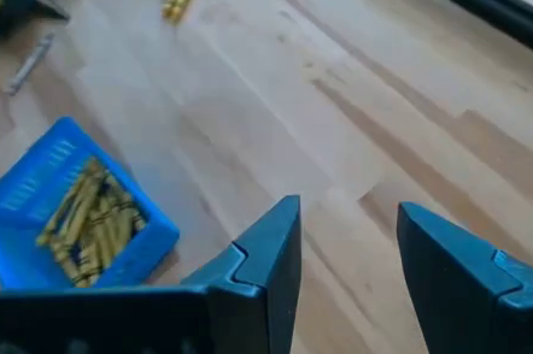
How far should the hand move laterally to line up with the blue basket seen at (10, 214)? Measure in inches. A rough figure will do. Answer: 11in to the left
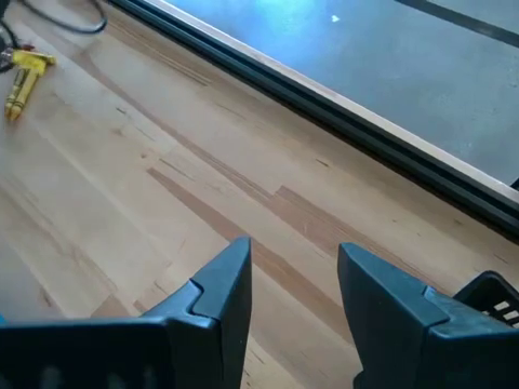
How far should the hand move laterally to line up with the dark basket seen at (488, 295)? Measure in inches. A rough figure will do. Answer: 5in to the right
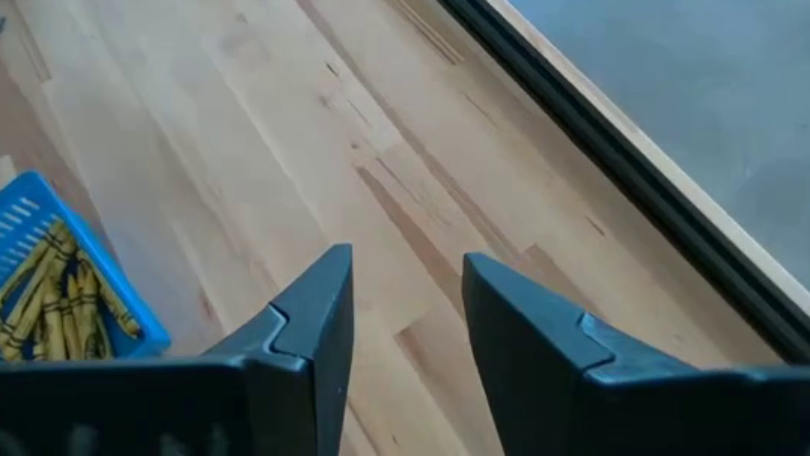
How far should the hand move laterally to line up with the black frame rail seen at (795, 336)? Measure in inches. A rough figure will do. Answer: 9in to the right
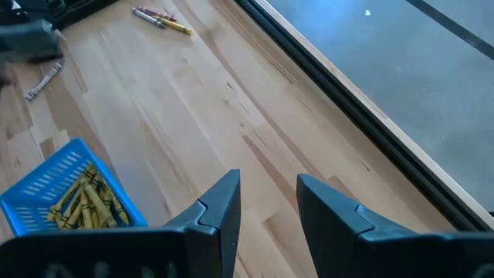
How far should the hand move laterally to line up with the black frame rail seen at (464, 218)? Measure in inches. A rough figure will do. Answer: 9in to the right
